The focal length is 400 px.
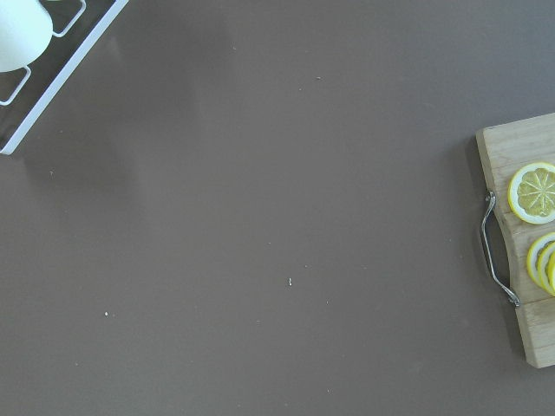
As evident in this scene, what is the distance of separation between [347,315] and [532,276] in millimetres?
180

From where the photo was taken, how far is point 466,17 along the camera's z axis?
0.41 metres

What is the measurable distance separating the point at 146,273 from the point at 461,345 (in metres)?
0.33

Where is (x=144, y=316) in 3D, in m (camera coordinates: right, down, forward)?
(-0.135, 0.107, 0.407)

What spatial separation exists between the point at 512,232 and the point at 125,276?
1.263ft

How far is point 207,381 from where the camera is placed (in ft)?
1.33

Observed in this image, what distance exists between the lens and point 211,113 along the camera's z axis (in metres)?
0.41

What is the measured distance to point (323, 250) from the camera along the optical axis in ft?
1.33

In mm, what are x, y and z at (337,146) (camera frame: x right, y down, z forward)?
(61, -64, 408)

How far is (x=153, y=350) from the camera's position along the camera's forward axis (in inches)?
16.01

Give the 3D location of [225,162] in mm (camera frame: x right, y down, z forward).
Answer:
(-54, -49, 409)

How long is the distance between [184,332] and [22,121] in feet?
0.89

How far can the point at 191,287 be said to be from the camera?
407mm

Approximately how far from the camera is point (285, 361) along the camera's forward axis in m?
0.41

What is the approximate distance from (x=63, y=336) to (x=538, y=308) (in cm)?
47.2

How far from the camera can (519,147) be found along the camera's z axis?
0.39 metres

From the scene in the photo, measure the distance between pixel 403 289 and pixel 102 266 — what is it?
0.30 m

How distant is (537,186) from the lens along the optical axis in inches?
15.22
